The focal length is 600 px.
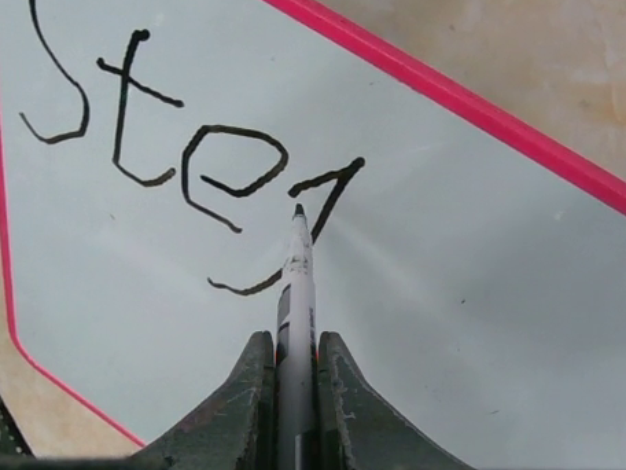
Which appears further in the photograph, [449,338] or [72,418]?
[72,418]

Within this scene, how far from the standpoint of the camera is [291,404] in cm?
9.8

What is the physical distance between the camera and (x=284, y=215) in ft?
0.682

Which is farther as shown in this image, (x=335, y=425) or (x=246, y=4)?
(x=246, y=4)

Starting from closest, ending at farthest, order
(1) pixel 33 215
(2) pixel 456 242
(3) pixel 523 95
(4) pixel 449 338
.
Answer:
1. (2) pixel 456 242
2. (4) pixel 449 338
3. (1) pixel 33 215
4. (3) pixel 523 95

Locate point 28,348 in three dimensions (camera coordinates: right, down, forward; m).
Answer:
(-0.175, 0.070, 0.363)

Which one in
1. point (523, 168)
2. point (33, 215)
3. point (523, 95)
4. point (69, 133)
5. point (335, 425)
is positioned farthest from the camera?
point (523, 95)

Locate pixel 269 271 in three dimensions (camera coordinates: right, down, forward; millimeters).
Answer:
(-16, 14, 226)

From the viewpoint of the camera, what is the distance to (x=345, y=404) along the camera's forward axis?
91 mm

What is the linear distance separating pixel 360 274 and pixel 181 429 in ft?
0.418

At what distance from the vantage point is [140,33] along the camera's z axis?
7.73 inches

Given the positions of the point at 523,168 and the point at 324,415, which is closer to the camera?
the point at 324,415

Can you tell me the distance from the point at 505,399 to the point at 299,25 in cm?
14.0

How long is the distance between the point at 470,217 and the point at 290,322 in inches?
2.64

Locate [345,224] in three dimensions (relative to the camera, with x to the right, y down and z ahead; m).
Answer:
(0.011, -0.003, 0.197)

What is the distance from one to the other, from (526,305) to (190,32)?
0.134 m

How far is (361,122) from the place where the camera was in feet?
0.573

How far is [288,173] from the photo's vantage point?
197 mm

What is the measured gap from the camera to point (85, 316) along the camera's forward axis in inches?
12.20

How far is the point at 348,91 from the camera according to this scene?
17.1cm

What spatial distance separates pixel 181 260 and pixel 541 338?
0.143m

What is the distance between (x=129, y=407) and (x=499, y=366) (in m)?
0.230

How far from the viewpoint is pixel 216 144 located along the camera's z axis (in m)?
0.206
